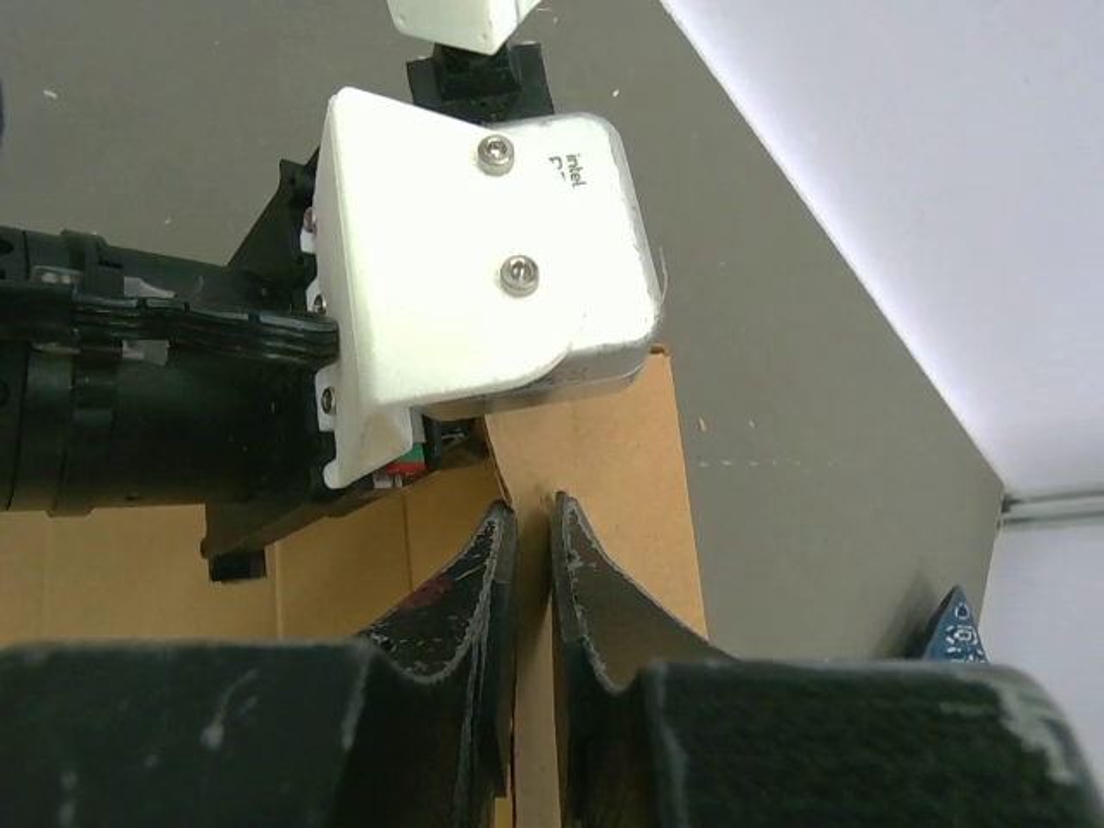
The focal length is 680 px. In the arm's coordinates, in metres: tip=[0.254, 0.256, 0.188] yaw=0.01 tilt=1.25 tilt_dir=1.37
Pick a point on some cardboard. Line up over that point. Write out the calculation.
Cardboard: at (606, 468)
Where the gripper would land: (313, 572)
Error right in the picture ~ 0.018 m
Error up in the picture ~ 0.012 m
Picture right, in the arm's axes = (cos(yaw), sin(yaw)) = (cos(0.01), sin(0.01)) = (1.000, 0.010)
Picture up, in the arm's axes = (-sin(yaw), cos(yaw)) = (-0.010, 1.000)
Move = error right * picture right + error up * picture up = 0.018 * (1.000, 0.010) + 0.012 * (-0.010, 1.000) = (0.018, 0.012) m
Goal = tip + move = (0.254, 0.256) + (0.018, 0.012) = (0.272, 0.268) m
Length of the move = sqrt(0.018**2 + 0.012**2) = 0.022 m
Lined up before the move (within 0.02 m)? 0.022 >= 0.02, so no
